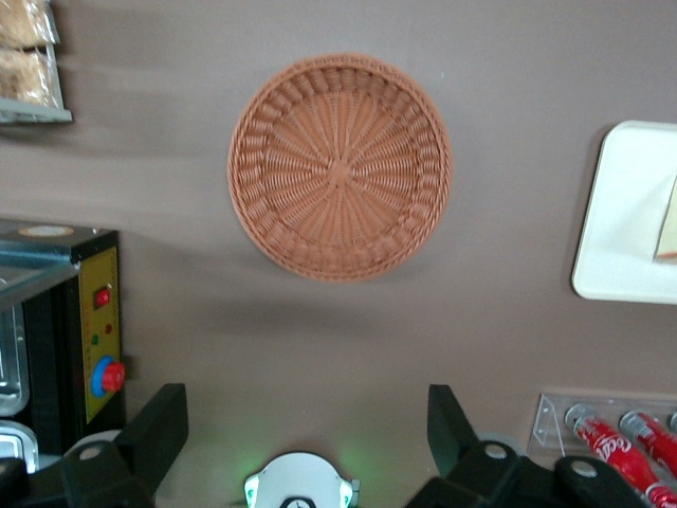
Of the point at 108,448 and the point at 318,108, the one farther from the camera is the point at 318,108.
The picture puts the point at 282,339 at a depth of 65 centimeters.
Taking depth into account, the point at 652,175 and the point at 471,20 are 35 centimeters apart.
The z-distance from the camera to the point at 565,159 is 60 centimeters.
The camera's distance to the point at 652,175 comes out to 60 centimeters.
